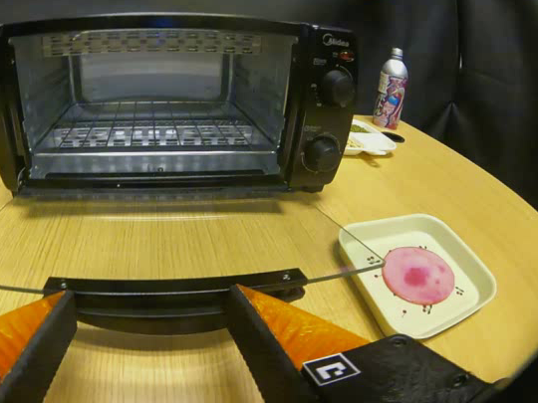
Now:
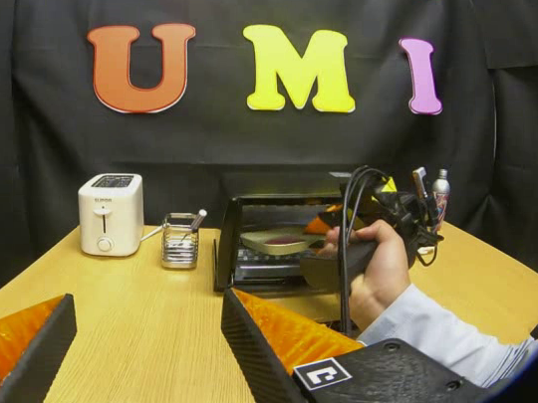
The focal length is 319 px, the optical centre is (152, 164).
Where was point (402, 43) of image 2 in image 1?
out of view
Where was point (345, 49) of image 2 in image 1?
out of view
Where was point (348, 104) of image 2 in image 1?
out of view
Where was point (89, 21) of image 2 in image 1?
out of view
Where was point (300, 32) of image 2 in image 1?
out of view
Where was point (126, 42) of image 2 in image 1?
out of view
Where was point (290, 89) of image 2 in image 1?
out of view
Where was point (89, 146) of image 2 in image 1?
out of view
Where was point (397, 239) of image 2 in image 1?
moved
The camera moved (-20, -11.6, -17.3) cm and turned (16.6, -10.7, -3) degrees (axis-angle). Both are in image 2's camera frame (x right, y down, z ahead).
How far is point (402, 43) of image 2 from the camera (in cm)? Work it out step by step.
Same point in image 1: out of view, so can't triangulate
Depth ≈ 69.9 cm
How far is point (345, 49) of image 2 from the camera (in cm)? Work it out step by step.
Same point in image 1: out of view, so can't triangulate
Depth ≈ 76.3 cm
